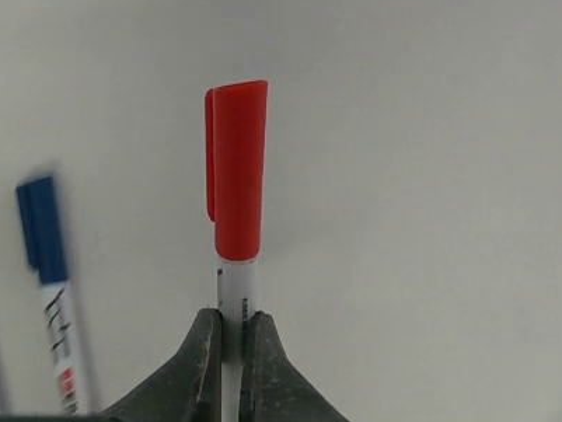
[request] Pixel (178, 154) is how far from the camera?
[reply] That's 0.223 m.
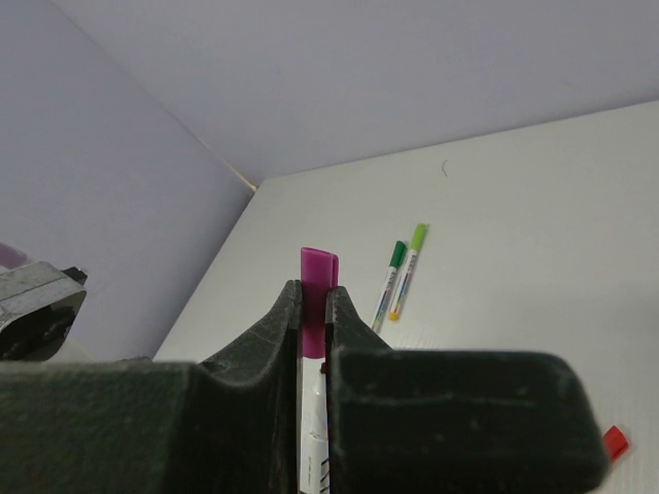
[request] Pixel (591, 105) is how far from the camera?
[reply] That's 0.495 m.
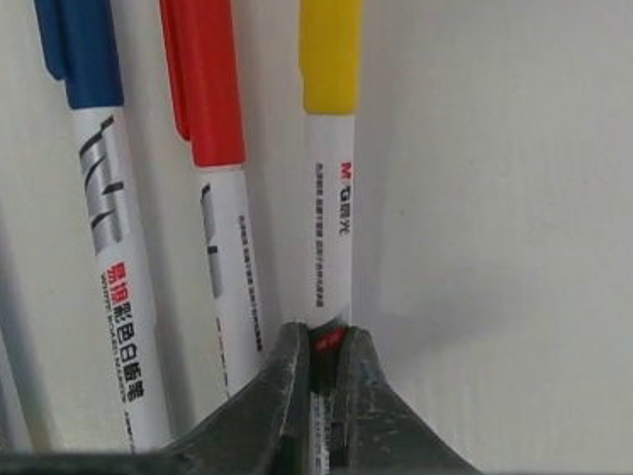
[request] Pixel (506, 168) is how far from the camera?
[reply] That's 0.158 m.
